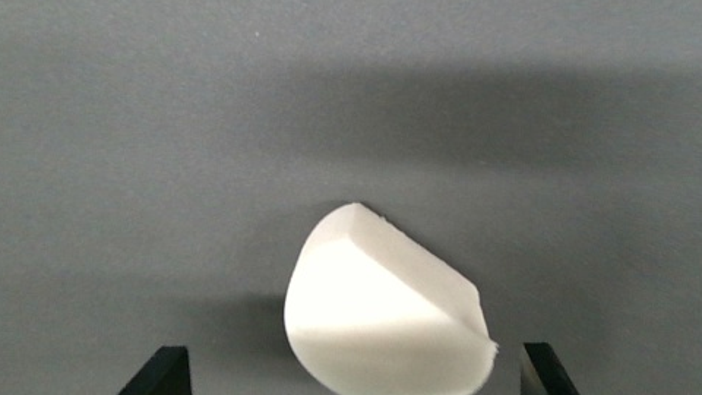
The width of the bun is 6 cm.
Looking through the camera, the bun is about 16 cm away.
